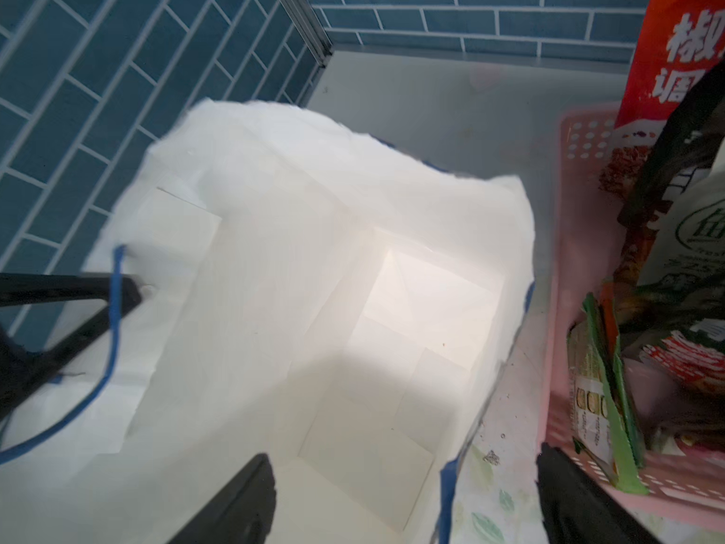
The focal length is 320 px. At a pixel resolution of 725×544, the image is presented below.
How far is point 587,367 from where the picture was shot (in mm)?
253

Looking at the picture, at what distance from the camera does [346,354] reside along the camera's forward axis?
0.402 m

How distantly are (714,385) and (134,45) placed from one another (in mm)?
733

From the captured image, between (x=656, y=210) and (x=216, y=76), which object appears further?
(x=216, y=76)

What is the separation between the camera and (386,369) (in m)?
0.386

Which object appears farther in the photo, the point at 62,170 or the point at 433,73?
the point at 433,73

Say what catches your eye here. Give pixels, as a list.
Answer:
- pink basket (573, 233)

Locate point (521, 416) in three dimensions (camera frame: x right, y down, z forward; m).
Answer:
(0.174, 0.147, 0.326)

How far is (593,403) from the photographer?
0.759 ft

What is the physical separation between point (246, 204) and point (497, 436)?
0.326 metres

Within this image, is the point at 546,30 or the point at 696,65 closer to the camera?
the point at 696,65

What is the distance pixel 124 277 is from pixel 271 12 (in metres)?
0.598

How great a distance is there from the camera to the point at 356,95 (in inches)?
23.42

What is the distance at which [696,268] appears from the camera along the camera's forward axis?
0.658 ft

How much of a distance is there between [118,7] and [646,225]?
0.631m

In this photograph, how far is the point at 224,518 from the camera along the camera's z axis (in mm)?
80

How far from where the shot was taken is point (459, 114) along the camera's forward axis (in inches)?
19.05

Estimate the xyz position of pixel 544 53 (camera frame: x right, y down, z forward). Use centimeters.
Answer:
(27.2, -30.4, 45.2)
